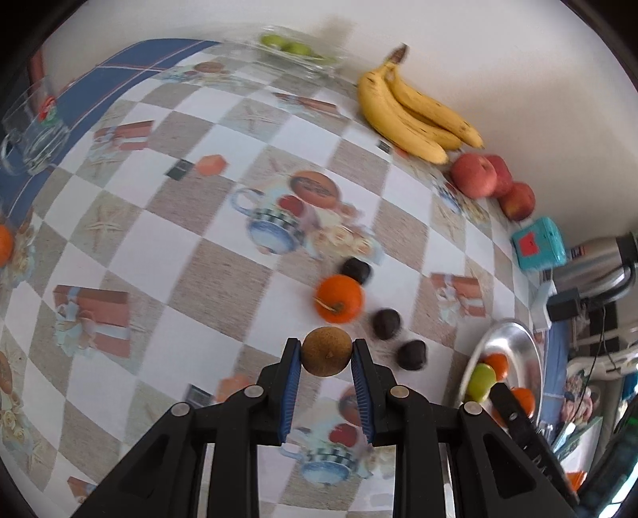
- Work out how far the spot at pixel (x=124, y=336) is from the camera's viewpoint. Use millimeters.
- roughly 136 millimeters
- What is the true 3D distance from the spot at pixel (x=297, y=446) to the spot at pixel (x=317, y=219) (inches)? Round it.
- roughly 8 inches
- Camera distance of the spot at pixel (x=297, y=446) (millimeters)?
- roughly 155 millimeters
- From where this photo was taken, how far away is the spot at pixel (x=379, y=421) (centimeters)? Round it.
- roughly 7 centimeters
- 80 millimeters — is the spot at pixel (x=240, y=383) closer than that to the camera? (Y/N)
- N
